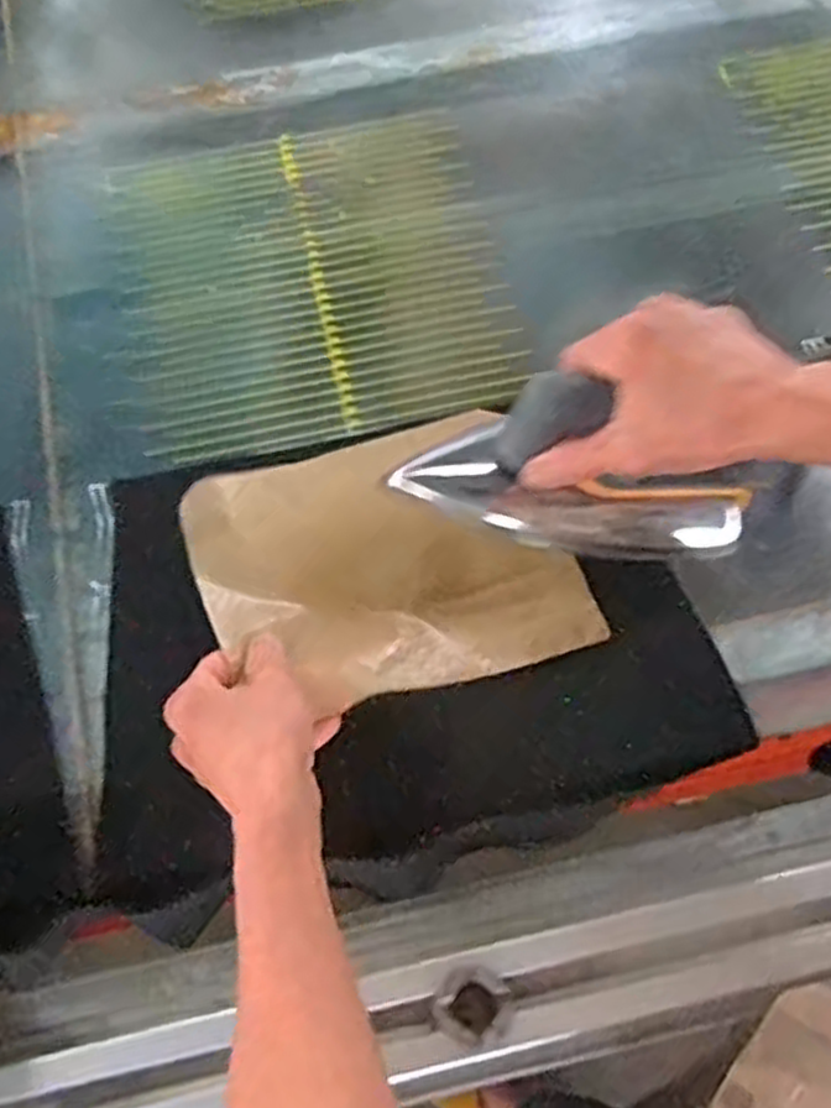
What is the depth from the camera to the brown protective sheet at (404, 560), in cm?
58.1
